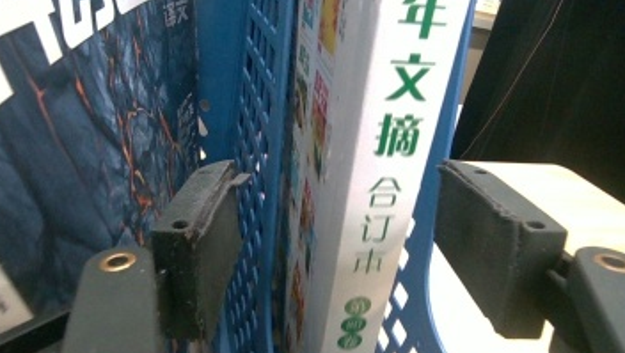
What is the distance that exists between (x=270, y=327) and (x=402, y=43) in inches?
5.28

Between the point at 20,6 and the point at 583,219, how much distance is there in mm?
624

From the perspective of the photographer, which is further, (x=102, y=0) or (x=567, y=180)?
(x=567, y=180)

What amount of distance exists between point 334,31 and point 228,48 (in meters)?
0.157

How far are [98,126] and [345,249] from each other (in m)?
0.076

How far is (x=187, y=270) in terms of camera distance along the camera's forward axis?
68mm

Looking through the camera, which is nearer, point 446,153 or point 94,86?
point 94,86

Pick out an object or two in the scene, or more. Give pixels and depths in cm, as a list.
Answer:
- blue file rack (253, 132): 20.5 cm

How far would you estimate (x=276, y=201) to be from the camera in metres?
0.157

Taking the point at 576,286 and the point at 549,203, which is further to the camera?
the point at 549,203

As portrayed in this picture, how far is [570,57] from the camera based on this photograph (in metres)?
1.394

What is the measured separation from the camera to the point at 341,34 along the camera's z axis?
75 mm

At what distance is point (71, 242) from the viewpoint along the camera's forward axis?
0.285 feet

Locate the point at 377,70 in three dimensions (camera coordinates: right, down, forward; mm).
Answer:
(13, -21, 76)

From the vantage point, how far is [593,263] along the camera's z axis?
2.56 inches

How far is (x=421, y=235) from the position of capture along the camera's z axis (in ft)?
0.654

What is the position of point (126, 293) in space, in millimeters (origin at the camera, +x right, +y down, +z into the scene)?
(-27, 17, 56)

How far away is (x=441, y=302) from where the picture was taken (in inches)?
13.38
